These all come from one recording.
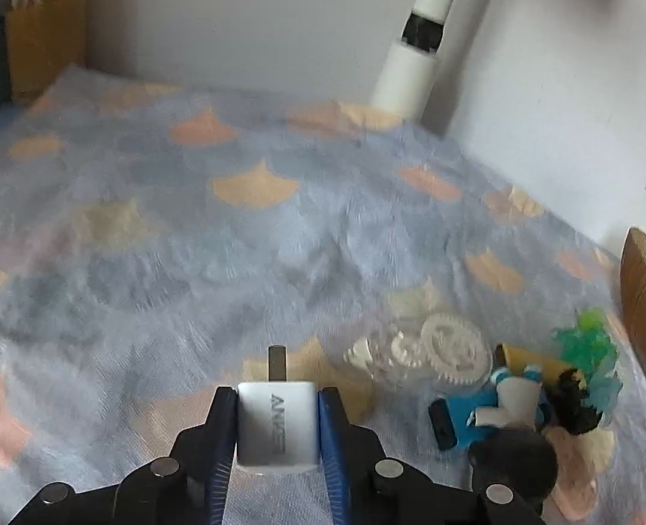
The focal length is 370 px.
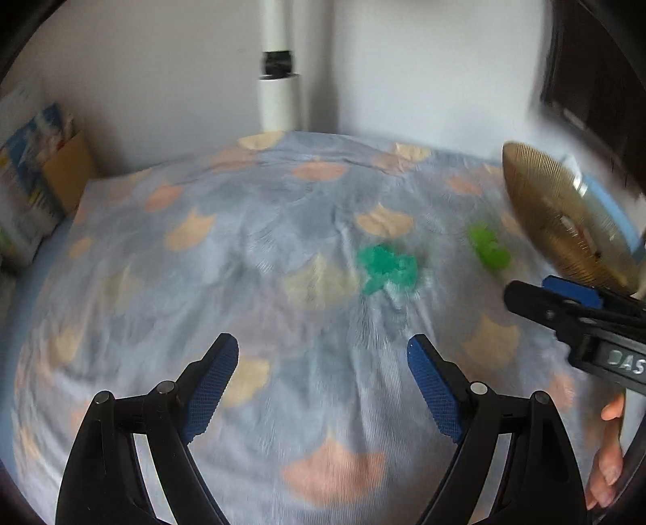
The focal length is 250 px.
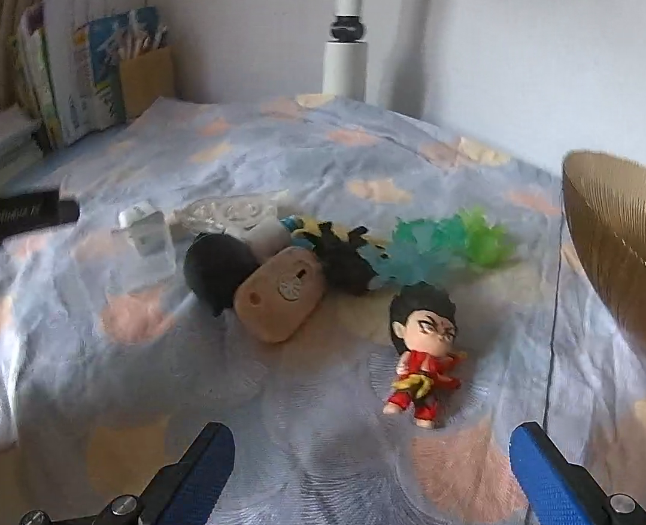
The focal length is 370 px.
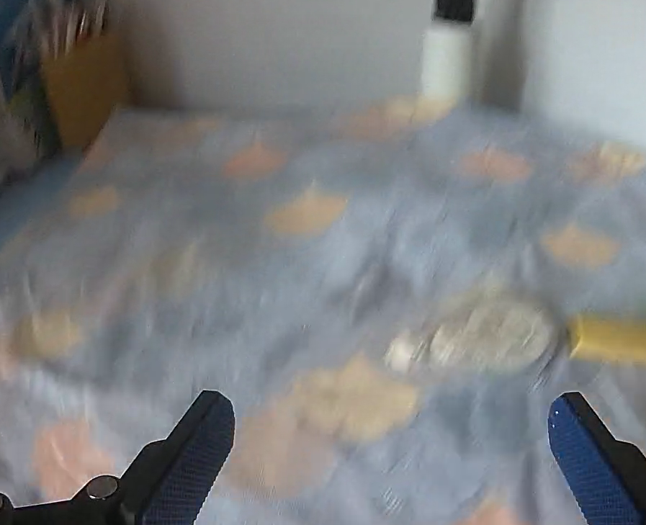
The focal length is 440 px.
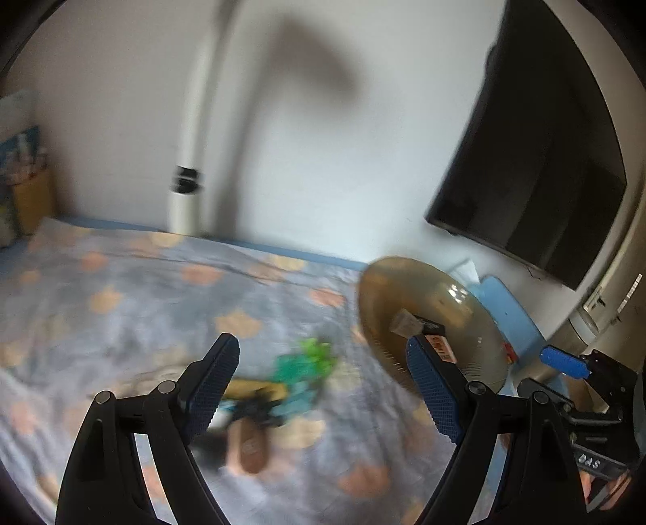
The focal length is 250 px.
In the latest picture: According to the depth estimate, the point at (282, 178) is 37 cm from the camera.
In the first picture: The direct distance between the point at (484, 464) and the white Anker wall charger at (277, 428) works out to 9 cm.
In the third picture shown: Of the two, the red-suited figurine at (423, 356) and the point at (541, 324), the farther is the point at (541, 324).
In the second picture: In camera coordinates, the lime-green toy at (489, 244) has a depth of 18 cm.
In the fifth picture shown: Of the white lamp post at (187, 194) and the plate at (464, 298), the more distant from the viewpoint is the plate.
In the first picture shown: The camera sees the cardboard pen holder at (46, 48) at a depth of 26 cm.
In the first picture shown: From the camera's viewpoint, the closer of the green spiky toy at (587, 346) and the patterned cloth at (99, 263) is the patterned cloth.
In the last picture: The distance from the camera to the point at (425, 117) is 32 cm.
